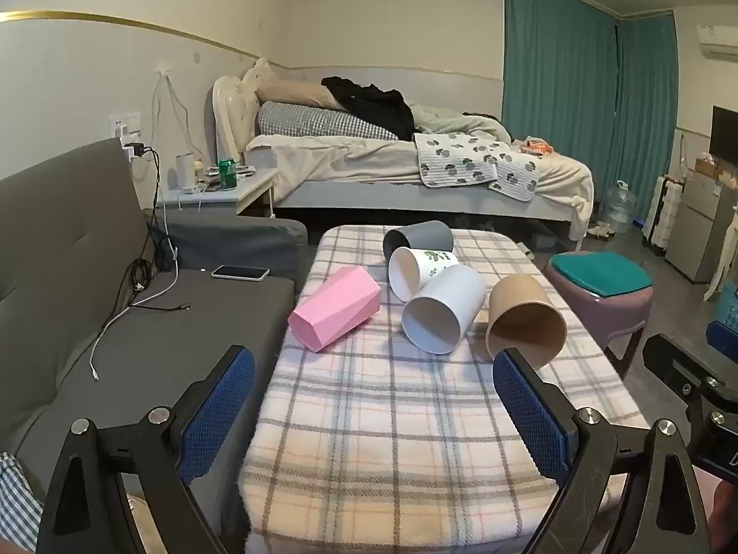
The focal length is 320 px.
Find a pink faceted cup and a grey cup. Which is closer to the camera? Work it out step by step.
Pink faceted cup: at (336, 308), depth ≈ 32.5 cm
Grey cup: at (421, 237), depth ≈ 47.1 cm
Compare the depths: 32.5 < 47.1
Closer to the camera: pink faceted cup
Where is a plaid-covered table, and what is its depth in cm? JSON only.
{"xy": [385, 425], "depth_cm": 24.8}
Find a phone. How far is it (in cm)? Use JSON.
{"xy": [240, 273], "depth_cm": 85.1}
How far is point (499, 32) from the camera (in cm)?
231.6
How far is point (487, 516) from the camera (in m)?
0.165
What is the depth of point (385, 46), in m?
2.435
